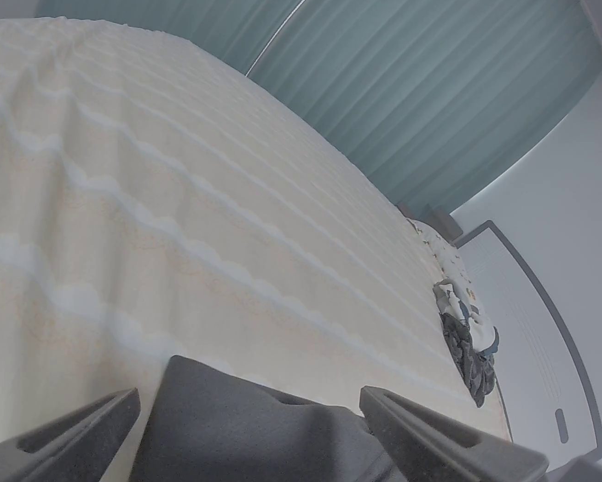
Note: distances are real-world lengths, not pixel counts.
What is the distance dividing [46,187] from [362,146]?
64.18 inches

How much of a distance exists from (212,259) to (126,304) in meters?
0.07

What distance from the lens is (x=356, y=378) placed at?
7.57 inches

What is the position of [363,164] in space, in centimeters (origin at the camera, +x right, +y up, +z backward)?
(42.1, 50.4, -158.7)

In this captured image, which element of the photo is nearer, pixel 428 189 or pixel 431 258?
pixel 431 258

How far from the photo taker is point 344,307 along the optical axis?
0.25 m

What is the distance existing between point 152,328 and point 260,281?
94mm

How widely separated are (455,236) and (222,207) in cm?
181.0

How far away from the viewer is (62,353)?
57mm

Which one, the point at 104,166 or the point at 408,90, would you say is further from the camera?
the point at 408,90

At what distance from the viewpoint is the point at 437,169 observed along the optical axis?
1.61 meters

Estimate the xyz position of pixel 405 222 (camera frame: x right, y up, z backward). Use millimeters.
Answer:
(548, 104, -1253)

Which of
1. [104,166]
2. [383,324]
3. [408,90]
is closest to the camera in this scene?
[104,166]

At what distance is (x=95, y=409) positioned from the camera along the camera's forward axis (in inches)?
1.78

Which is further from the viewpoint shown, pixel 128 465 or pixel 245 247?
pixel 245 247

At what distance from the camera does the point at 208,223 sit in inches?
6.94

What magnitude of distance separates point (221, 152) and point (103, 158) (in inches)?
5.92

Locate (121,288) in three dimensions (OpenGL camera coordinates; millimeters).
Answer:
(-87, -22, -94)

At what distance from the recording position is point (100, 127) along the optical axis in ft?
0.49

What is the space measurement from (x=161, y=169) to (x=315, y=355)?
195mm

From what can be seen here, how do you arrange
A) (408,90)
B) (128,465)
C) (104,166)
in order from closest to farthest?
1. (128,465)
2. (104,166)
3. (408,90)

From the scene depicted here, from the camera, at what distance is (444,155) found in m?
1.55

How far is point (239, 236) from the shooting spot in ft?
0.64
